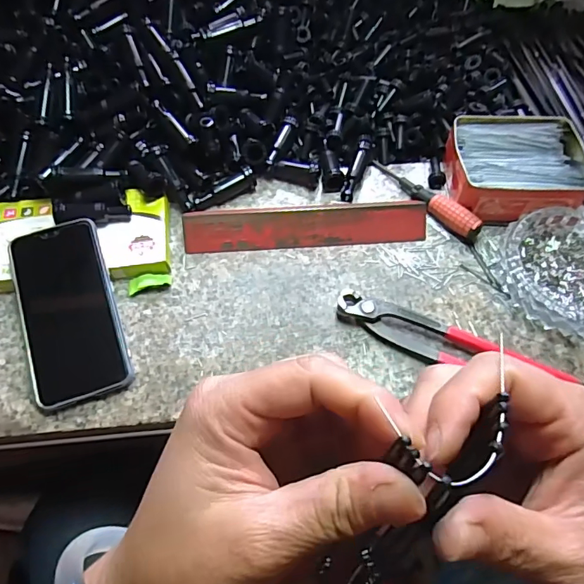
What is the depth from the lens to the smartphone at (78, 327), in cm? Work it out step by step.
Edges: (45, 228), (87, 399)
Real span parallel to the image plane ≈ 14.8 cm
Span in the image = √((87 − 45)² + (399 − 228)²) = 176 px
Focal length ≈ 470 px
Distance from the camera = focal length × real span / span in the image = 470 × 14.8 / 176 = 39.5 cm
